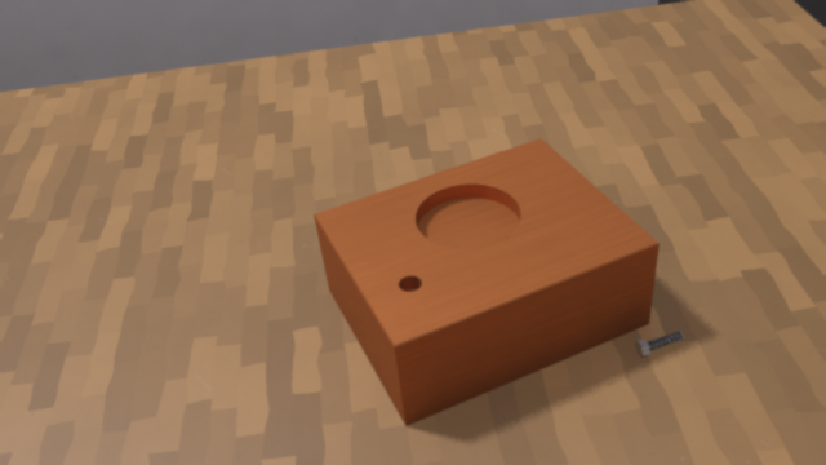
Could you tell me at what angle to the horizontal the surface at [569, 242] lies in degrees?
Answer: 0 deg
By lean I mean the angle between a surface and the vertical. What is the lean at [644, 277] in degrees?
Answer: 0 deg
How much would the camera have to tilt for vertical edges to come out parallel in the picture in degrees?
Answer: 39 deg
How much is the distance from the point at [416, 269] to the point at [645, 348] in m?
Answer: 0.095 m
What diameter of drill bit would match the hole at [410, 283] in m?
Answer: 0.009 m
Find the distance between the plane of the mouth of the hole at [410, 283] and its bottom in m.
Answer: 0.007 m
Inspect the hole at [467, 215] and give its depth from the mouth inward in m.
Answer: 0.007 m
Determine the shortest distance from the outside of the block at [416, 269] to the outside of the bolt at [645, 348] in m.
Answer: 0.008 m
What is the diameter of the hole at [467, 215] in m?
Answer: 0.043 m
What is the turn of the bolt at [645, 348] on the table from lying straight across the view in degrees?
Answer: 19 deg
